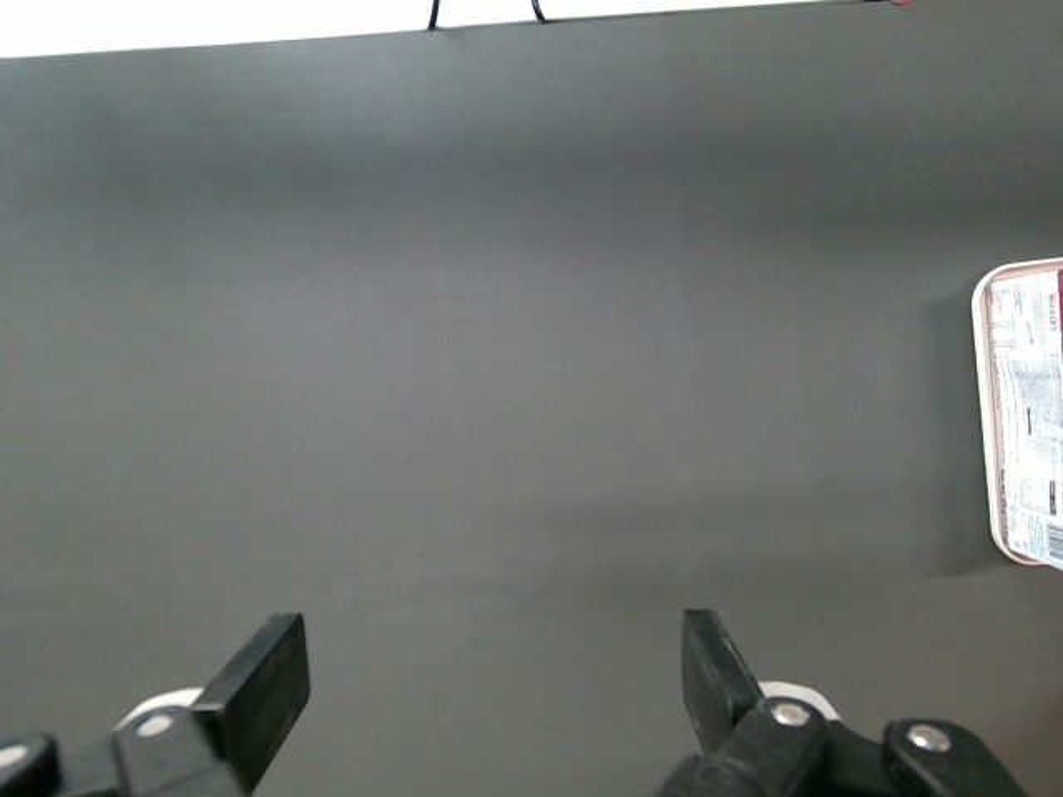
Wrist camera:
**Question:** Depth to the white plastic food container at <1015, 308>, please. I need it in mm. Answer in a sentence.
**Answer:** From where the picture was taken, the white plastic food container at <1015, 308> is about 525 mm away.

